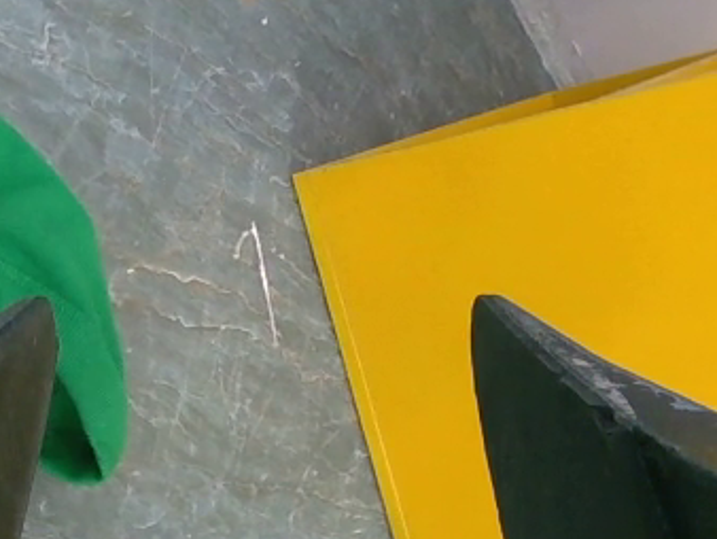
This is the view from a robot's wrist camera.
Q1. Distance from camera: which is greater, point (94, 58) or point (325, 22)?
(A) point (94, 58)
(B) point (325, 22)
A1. (B)

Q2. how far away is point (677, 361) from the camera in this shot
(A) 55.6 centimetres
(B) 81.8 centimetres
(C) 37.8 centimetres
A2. (C)

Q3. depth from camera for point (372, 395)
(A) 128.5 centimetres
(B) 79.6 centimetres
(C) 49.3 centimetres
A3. (C)

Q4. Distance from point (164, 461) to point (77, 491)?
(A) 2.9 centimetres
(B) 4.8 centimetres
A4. (B)

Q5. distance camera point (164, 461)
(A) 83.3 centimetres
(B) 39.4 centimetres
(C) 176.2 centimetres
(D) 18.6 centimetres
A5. (B)

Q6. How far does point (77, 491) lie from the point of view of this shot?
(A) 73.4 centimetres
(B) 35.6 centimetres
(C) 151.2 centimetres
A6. (B)

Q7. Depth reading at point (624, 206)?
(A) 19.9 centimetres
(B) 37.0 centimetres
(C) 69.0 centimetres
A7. (B)

